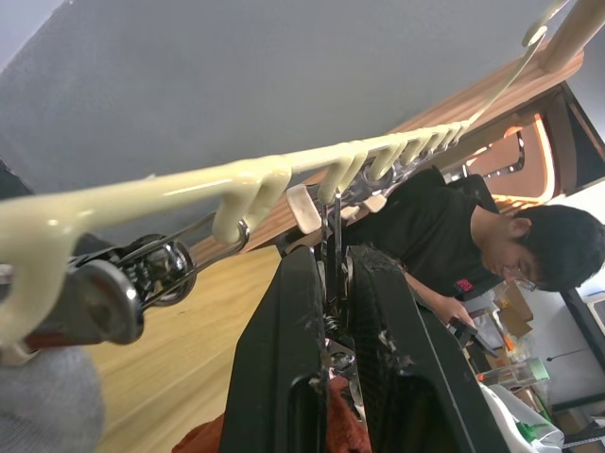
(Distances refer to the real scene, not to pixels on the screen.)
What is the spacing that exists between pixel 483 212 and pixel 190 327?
930 mm

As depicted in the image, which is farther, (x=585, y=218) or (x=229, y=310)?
(x=585, y=218)

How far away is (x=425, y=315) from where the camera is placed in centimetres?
7.1

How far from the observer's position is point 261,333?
67mm

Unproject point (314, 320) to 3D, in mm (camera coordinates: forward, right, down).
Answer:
(68, 3, 18)

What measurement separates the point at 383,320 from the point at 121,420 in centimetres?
27.2

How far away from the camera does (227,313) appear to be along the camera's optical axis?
1.390 feet

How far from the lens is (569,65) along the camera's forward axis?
36.8 cm

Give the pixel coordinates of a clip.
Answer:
(334,236)

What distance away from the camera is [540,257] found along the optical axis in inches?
35.65

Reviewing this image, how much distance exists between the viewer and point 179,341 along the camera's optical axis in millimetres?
344

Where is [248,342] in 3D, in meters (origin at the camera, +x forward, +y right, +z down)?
(0.066, -0.009, 0.021)

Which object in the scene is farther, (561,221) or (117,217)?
(561,221)

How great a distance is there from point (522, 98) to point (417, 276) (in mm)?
739

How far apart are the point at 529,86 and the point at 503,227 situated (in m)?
0.68

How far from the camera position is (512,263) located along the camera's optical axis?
37.70 inches

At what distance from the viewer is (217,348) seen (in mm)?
383

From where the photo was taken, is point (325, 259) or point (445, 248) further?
point (445, 248)
